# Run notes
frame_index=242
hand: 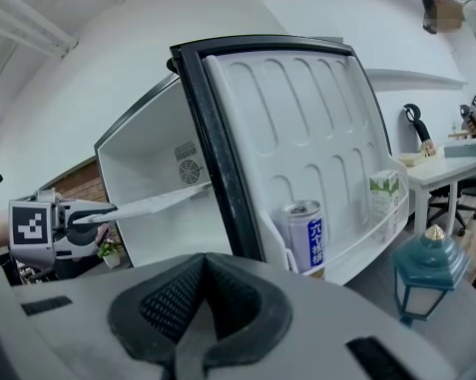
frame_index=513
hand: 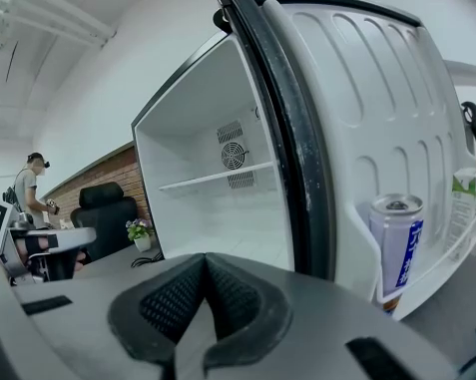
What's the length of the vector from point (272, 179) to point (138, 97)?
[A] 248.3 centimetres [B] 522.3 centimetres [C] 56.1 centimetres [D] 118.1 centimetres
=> [D]
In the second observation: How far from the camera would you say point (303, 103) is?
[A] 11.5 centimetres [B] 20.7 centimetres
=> [A]
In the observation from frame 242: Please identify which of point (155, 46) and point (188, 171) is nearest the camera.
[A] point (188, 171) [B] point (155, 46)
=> [A]
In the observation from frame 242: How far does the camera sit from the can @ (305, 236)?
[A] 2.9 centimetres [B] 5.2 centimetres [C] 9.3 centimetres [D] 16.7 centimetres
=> [D]
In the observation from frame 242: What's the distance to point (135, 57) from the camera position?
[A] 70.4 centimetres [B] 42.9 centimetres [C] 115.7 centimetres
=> [A]
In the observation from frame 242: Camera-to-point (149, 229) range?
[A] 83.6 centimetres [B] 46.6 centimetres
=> [B]
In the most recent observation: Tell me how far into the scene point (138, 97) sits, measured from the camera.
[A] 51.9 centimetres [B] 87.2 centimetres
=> [B]
